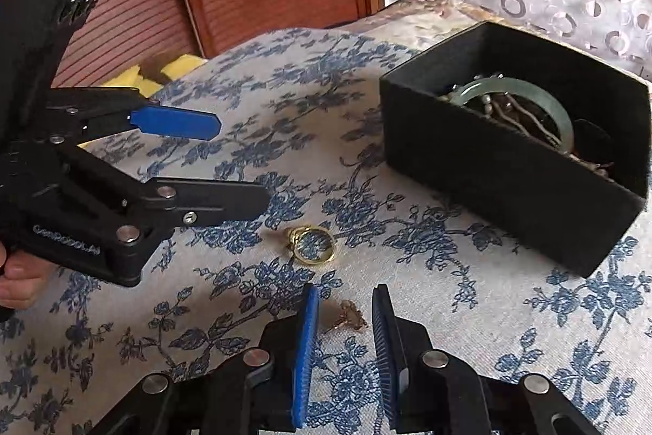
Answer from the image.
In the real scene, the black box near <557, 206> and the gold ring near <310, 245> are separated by 11 cm, point to point.
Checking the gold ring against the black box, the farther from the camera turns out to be the gold ring.
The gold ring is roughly 2 cm across.
